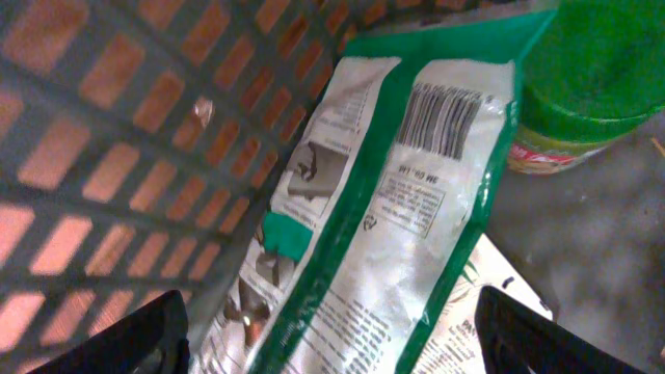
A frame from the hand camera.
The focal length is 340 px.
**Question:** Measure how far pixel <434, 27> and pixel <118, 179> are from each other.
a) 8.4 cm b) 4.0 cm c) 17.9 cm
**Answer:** c

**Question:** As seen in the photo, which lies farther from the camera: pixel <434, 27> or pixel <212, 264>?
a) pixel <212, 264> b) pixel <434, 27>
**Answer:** a

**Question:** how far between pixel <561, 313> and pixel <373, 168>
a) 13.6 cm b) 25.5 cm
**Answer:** a

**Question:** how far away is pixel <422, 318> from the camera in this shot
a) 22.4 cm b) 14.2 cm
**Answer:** b

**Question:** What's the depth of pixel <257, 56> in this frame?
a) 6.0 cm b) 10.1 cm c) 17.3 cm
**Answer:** c

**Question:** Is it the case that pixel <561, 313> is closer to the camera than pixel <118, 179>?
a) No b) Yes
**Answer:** a

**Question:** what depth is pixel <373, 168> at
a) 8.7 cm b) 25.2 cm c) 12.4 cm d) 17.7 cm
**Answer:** d

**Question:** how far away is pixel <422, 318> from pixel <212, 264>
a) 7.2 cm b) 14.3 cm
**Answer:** b

